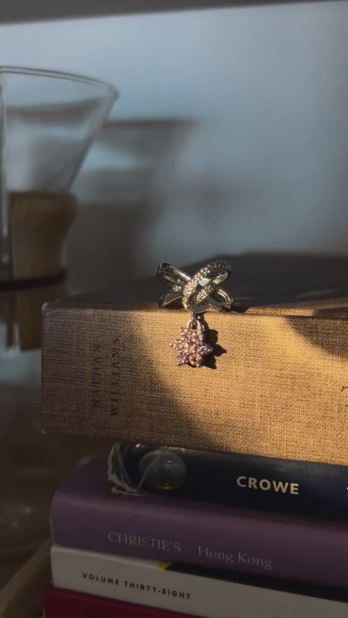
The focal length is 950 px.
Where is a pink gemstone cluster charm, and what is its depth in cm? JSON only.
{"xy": [192, 344], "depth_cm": 23.1}
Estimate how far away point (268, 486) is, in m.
0.255
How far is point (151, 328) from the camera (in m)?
0.237
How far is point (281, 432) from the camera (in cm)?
23.0
